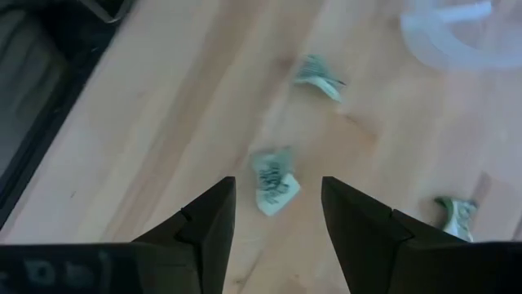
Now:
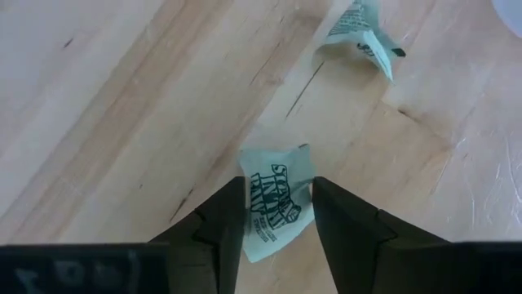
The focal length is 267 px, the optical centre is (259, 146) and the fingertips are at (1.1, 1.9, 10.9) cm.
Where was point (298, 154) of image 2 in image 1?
[285, 153]
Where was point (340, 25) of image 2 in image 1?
[302, 72]
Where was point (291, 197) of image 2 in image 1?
[281, 180]
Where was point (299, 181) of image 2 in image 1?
[286, 171]
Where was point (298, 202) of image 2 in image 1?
[286, 182]
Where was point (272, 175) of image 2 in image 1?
[269, 169]
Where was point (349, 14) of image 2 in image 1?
[307, 65]
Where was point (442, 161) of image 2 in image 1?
[372, 146]
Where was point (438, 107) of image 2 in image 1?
[369, 113]
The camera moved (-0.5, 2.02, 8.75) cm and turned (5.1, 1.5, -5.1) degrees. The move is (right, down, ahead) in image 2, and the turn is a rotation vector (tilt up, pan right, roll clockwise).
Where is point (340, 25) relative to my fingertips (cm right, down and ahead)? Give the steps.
Same point in image 1: (302, 72)
Lens distortion: small
Without the rotation = (302, 72) rotated by (-5.1, -1.5, 5.1) degrees = (299, 101)
Disparity in y = 101 - 25 = 76 px
Pixels from centre = 101 - 146 = -45 px
Depth = (focal length * move down - pixels from centre * move ahead) / disparity = (267 * 2.02 - (-45) * 8.75) / 76 = (539.34 - (-393.75)) / 76 = 933.09 / 76 = 12.3 cm
Right of the camera = (x - centre x) * depth / focal length = (340 - 259) * 12.3 / 267 = 3.7 cm
Down from the camera = (y - centre y) * depth / focal length = (25 - 146) * 12.3 / 267 = -5.6 cm
Offset = (right, down, depth) - fingertips = (3.7, -5.6, 12.3) - (1.1, 1.9, 10.9) = (2.6, -7.5, 1.4) cm
Between the fingers? no
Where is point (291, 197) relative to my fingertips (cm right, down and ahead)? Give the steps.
Same point in image 1: (281, 180)
Lens distortion: small
Without the rotation = (281, 180) rotated by (-5.1, -1.5, 5.1) degrees = (270, 206)
Disparity in x = 270 - 291 = -21 px
Pixels from centre = 270 - 259 = 11 px
Depth = (focal length * move right - pixels from centre * move ahead) / disparity = (267 * (-0.5) - 11 * 8.75) / (-21) = (-133.5 - 96.25) / (-21) = -229.75 / (-21) = 10.9 cm
Right of the camera = (x - centre x) * depth / focal length = (291 - 259) * 10.9 / 267 = 1.3 cm
Down from the camera = (y - centre y) * depth / focal length = (197 - 146) * 10.9 / 267 = 2.1 cm
Offset = (right, down, depth) - fingertips = (1.3, 2.1, 10.9) - (1.1, 1.9, 10.9) = (0.2, 0.2, 0.0) cm
Between the fingers? yes
